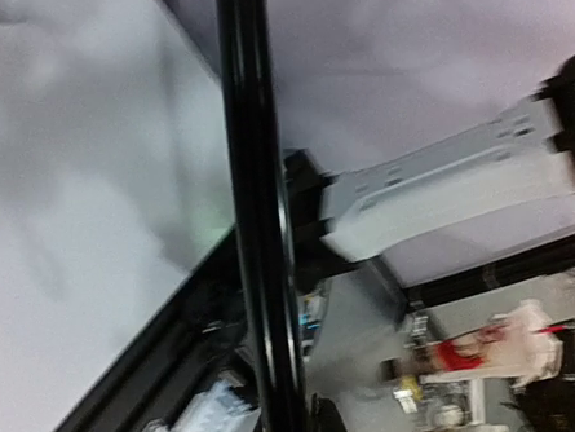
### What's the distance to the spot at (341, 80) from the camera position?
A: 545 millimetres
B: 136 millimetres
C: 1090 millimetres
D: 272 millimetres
A

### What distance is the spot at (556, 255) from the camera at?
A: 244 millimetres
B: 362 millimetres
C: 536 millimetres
C

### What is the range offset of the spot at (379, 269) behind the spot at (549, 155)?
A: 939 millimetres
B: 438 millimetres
B

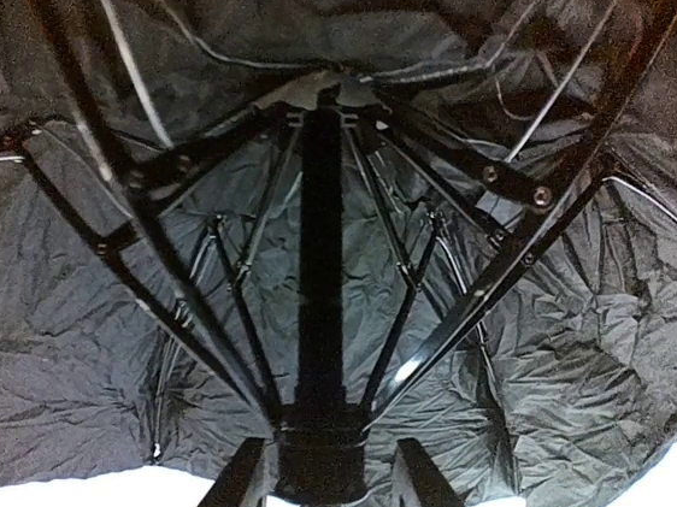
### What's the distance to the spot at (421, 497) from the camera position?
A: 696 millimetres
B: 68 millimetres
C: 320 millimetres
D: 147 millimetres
B

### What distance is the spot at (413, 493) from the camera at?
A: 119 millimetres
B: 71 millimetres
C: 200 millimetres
B

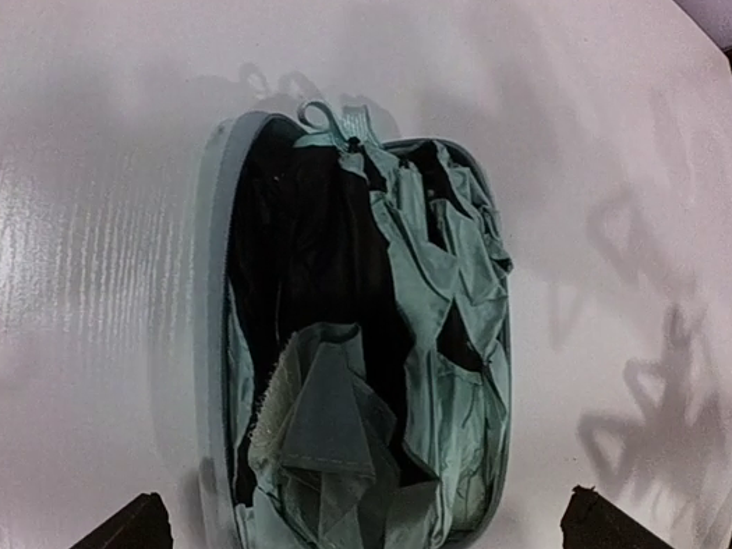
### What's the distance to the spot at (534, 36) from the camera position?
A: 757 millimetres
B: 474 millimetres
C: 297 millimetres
C

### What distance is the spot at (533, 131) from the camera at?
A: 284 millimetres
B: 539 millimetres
A

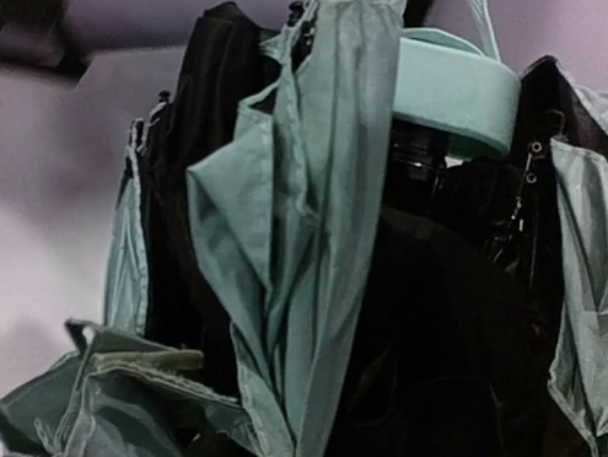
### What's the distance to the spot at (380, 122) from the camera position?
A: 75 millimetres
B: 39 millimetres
A

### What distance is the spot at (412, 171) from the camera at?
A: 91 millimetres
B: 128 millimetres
B

